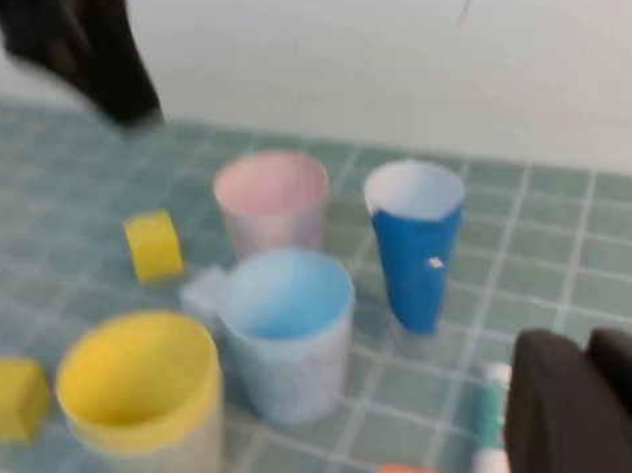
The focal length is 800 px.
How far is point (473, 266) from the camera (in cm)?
53.9
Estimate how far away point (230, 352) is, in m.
0.50
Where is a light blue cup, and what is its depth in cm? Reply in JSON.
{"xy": [289, 299], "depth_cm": 46.6}
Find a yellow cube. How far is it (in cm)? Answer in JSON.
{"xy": [8, 396], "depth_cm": 45.3}
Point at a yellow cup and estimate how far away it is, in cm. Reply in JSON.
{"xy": [139, 380], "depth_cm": 42.1}
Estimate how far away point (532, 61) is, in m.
0.58
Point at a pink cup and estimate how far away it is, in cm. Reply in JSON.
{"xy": [272, 193], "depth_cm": 54.7}
